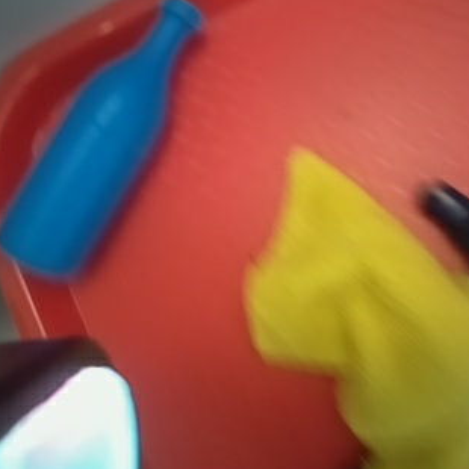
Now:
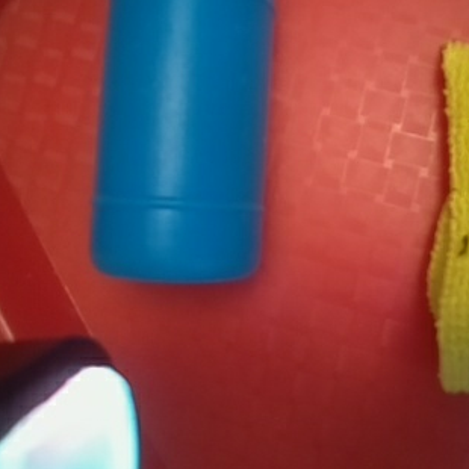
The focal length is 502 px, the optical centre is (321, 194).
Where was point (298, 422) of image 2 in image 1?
[205, 394]
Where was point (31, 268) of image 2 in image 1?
[51, 285]
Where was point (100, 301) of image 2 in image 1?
[92, 309]
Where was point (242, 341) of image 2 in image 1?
[176, 341]
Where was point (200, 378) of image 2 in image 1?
[148, 362]
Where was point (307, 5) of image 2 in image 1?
[234, 137]
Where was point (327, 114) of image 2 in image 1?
[239, 206]
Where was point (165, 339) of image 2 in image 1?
[129, 336]
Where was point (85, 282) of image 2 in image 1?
[84, 296]
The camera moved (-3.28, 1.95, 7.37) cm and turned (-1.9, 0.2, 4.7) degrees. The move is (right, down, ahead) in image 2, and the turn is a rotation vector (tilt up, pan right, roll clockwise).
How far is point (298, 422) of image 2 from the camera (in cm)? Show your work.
In image 1: (205, 394)
Lens distortion: small
Without the rotation = (205, 394) rotated by (1.9, -0.2, -4.7) degrees = (221, 384)
Parallax in x = 221 − 298 = -77 px
Pixels from centre = 221 − 321 = -100 px
Depth = (focal length × move right − pixels from centre × move ahead) ÷ parallax = (502 × (-3.28) − (-100) × 7.37) ÷ (-77) = (-1646.56 − (-737)) ÷ (-77) = -909.56 ÷ (-77) = 11.8 cm
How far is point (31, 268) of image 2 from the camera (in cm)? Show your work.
In image 1: (51, 285)
Lens distortion: too large to triangulate
Depth ≈ 11.5 cm
